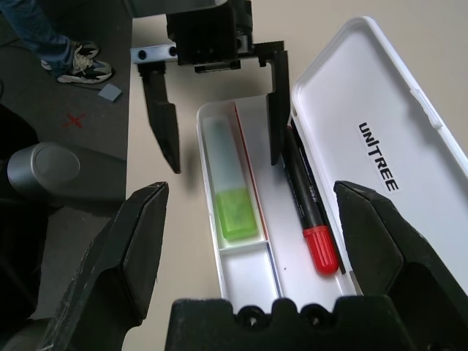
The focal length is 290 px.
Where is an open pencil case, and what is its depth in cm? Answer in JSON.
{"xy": [385, 110], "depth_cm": 18.2}
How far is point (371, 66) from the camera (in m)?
0.19
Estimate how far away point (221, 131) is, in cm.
26.5
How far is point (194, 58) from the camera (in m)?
0.18
